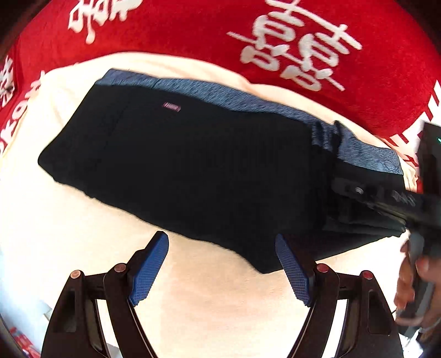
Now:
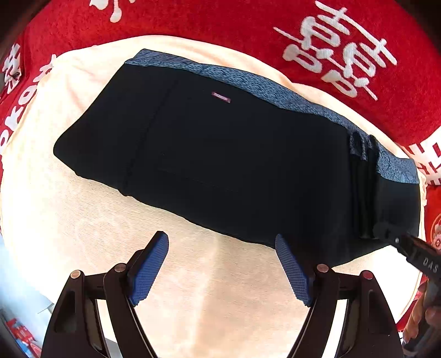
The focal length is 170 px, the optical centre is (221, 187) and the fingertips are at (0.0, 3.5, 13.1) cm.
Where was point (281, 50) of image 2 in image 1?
[238, 54]
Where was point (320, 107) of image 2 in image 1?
[274, 105]
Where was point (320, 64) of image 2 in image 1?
[277, 61]
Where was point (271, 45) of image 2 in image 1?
[227, 50]
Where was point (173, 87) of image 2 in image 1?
[129, 103]
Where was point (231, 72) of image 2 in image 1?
[180, 82]
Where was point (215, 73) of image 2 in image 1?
[165, 85]
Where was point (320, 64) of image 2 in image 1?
[276, 61]
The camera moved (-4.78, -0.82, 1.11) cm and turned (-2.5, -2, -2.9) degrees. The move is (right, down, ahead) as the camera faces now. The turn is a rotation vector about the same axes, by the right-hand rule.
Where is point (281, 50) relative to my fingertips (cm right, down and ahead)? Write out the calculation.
Match in image 1: (238, 54)
Lens distortion: too large to triangulate
Depth by eye ≈ 18.1 cm
Right of the camera ≈ 9.1 cm
Down from the camera ≈ -20.5 cm
Offset = (right, down, depth) - fingertips = (9.1, -20.5, 18.1) - (0.0, 3.5, 13.1) = (9.1, -24.0, 5.0) cm
Between the fingers? no
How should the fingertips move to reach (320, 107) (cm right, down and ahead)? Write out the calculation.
Match in image 1: (274, 105)
Lens distortion: too large to triangulate
Depth by eye ≈ 18.1 cm
Right of the camera ≈ 13.3 cm
Down from the camera ≈ -10.6 cm
Offset = (right, down, depth) - fingertips = (13.3, -10.6, 18.1) - (0.0, 3.5, 13.1) = (13.3, -14.1, 5.0) cm
Between the fingers? no
